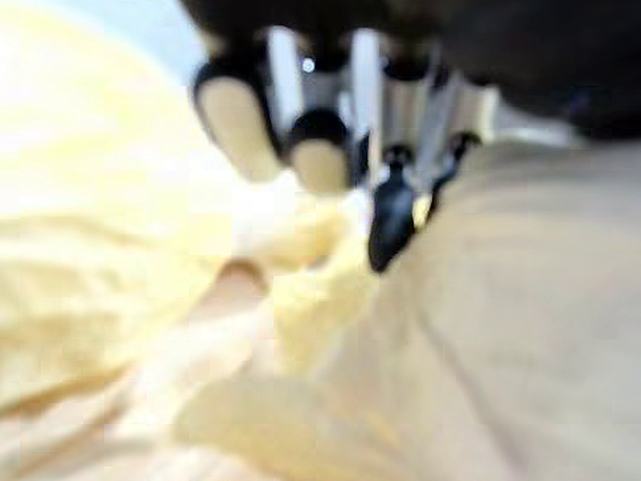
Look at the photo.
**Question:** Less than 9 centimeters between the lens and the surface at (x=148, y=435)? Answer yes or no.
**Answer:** No.

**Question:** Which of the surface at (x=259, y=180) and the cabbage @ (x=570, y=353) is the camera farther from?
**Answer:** surface at (x=259, y=180)

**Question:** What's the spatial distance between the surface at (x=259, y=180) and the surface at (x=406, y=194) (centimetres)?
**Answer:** 4.1

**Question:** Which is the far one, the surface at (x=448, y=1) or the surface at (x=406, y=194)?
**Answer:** surface at (x=406, y=194)

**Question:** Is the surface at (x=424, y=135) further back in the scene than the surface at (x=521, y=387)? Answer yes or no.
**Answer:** Yes.

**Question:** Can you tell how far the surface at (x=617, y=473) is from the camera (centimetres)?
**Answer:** 7.1

